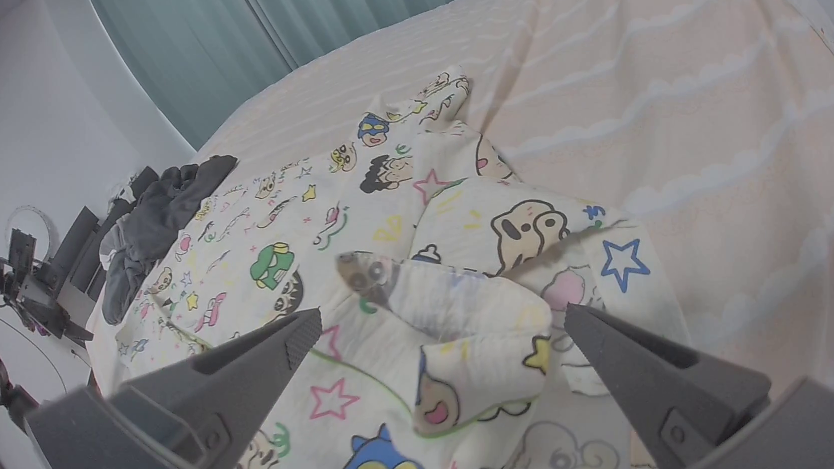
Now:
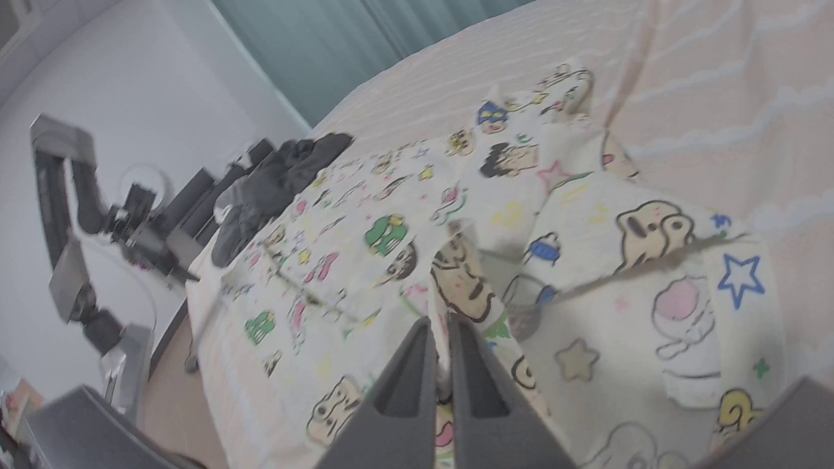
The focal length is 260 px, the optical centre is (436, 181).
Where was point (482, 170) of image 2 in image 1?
[363, 186]
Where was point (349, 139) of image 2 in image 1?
[233, 161]
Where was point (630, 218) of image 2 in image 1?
[504, 221]
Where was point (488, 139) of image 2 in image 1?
[368, 152]
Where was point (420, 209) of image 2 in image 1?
[303, 234]
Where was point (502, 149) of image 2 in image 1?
[383, 162]
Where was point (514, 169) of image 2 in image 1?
[393, 181]
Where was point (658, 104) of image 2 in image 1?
[532, 106]
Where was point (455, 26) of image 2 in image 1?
[346, 38]
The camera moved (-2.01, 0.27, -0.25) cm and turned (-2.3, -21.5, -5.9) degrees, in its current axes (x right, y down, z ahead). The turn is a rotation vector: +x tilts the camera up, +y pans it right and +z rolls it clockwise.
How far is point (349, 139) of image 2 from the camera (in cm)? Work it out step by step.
Match in image 1: (233, 161)
Lens distortion: too large to triangulate
Depth: about 62.0 cm
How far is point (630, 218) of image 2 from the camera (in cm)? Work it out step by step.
Match in image 1: (504, 221)
Lens distortion: too large to triangulate
Depth: about 11.5 cm
